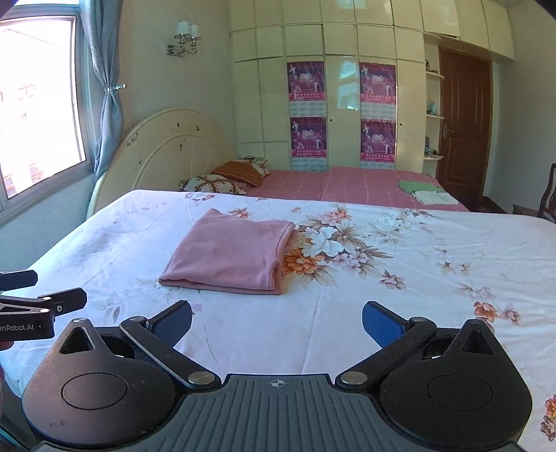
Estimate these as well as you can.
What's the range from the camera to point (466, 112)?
93.3 in

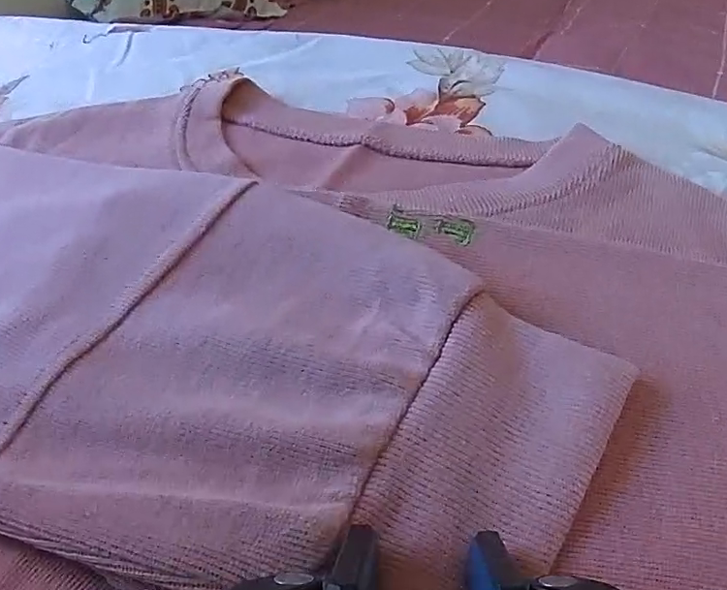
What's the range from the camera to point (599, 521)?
6.1 in

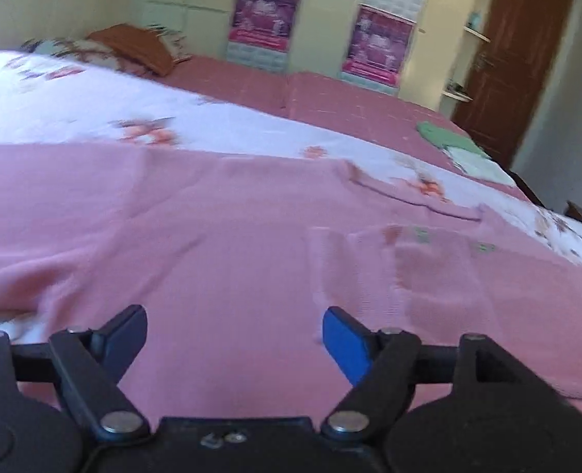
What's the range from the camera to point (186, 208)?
10.1 in

